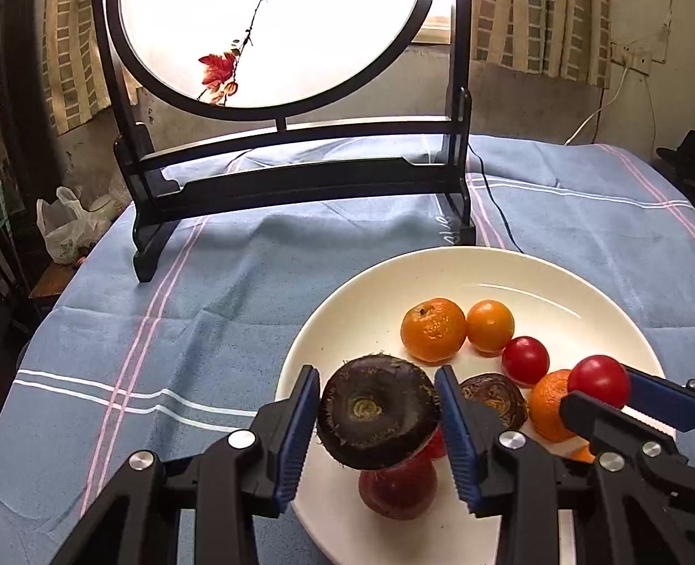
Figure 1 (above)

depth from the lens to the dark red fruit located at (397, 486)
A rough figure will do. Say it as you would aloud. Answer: Fourteen centimetres.
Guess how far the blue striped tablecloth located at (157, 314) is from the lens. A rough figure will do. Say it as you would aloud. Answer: Twenty-eight centimetres.
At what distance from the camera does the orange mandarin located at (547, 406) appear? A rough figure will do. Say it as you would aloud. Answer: Sixteen centimetres.
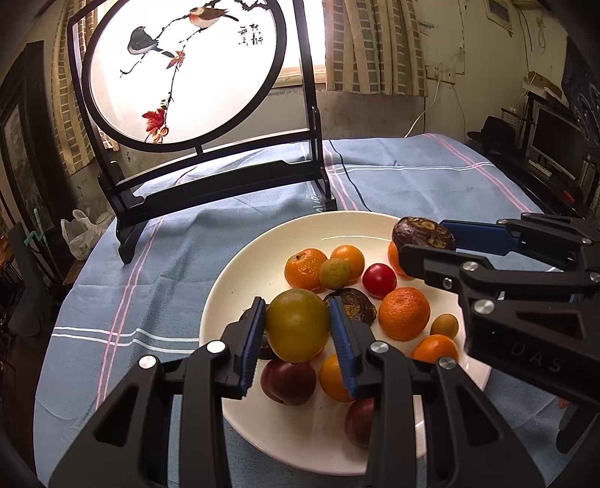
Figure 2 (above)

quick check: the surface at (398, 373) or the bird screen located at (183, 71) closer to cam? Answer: The surface at (398, 373).
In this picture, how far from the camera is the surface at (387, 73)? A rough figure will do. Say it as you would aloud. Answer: Sixty-three centimetres.
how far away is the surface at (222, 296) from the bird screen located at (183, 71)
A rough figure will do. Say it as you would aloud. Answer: Twenty-nine centimetres.
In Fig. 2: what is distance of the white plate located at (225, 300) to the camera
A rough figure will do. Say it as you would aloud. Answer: Twenty centimetres.
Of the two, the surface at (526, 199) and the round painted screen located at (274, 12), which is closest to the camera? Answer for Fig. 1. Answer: The round painted screen located at (274, 12).
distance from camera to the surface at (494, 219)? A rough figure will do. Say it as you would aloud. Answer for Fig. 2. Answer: Twenty-seven centimetres.
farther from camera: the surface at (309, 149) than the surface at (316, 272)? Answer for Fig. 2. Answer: Yes.
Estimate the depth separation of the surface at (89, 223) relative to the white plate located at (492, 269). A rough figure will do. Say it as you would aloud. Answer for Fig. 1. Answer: Fifty-nine centimetres.
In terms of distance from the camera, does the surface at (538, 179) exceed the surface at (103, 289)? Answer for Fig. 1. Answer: Yes.
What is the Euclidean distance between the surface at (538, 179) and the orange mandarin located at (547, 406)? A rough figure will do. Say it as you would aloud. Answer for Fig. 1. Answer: Thirty-six centimetres.
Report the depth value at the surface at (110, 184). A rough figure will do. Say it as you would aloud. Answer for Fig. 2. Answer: Twenty-seven centimetres.
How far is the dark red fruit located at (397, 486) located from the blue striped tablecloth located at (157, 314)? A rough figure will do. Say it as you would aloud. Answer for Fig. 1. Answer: Twenty-five centimetres.
